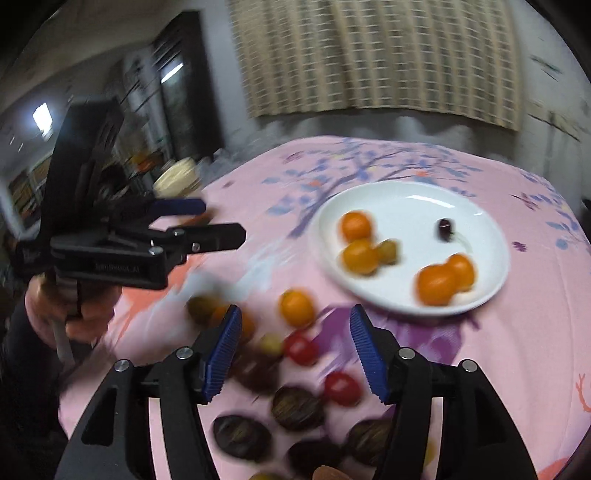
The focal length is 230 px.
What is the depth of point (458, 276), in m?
0.173
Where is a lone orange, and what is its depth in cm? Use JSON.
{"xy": [297, 308], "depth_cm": 19.3}
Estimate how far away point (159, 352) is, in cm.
20.5
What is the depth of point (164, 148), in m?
1.707
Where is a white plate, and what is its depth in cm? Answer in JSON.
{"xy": [491, 281], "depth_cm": 17.0}
